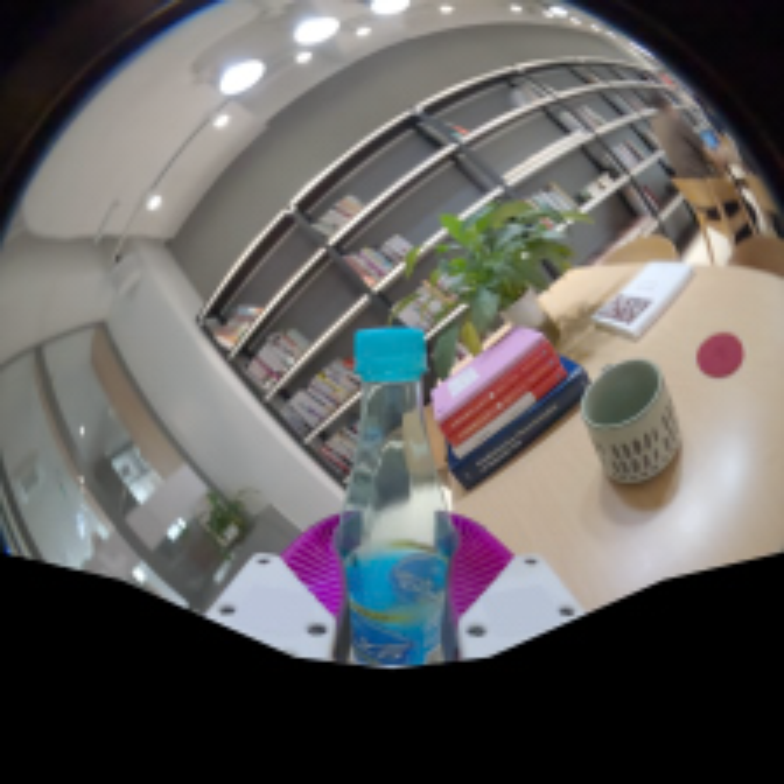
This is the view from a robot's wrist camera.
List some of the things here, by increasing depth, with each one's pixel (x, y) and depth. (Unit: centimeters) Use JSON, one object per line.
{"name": "green ceramic mug", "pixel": [628, 414], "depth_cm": 26.0}
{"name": "red book", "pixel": [540, 355], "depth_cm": 39.9}
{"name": "red book", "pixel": [551, 372], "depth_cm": 40.2}
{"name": "dark blue book", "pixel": [551, 407], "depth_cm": 40.3}
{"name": "pink book", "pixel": [446, 400], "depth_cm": 48.2}
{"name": "green potted plant", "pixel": [491, 264], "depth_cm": 51.1}
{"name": "green potted plant", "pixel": [225, 519], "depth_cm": 202.9}

